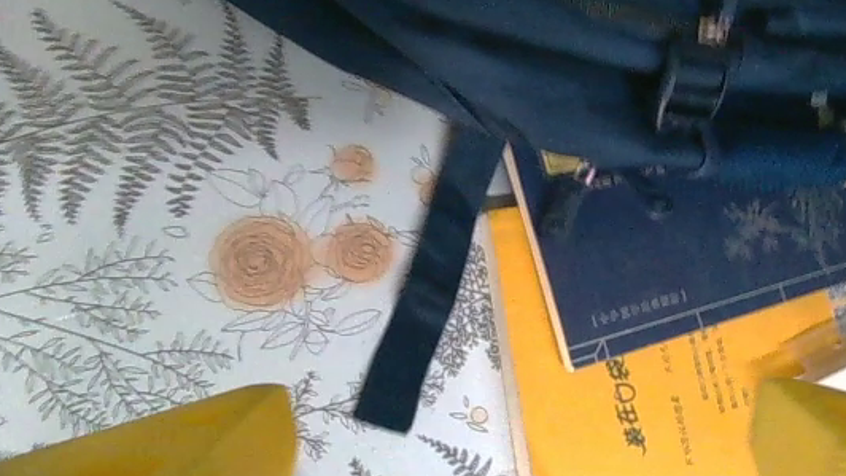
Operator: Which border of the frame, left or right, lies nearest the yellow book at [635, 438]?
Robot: Right
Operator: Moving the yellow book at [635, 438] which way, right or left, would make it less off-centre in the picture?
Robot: Left
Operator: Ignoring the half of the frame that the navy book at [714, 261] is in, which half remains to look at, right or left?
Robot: Left
